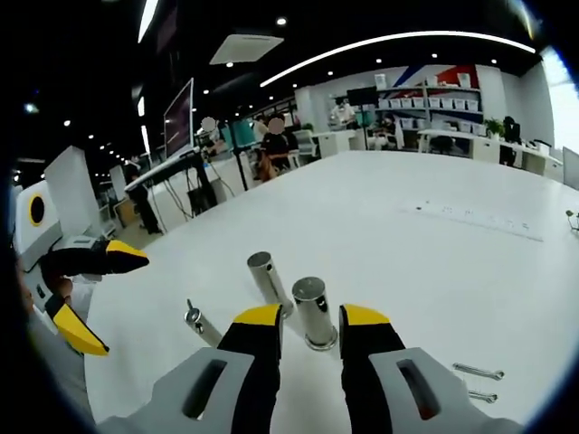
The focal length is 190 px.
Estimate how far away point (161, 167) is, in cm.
40.5
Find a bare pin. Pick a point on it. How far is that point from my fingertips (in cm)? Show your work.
Where the fingertips would meet: pixel (307, 308), depth ≈ 12.5 cm
Bare pin: pixel (268, 278), depth ≈ 13.9 cm
Forward = object depth − fingertip depth = 13.9 − 12.5 = 1.4 cm
Right of the fingertips ≈ -2.9 cm
Down from the fingertips ≈ -1.8 cm
Distance = √(forward² + right² + down²) = √(1.4² + (-2.9)² + (-1.8)²) = 3.7 cm
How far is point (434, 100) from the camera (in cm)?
312.3
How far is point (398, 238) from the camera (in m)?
0.228
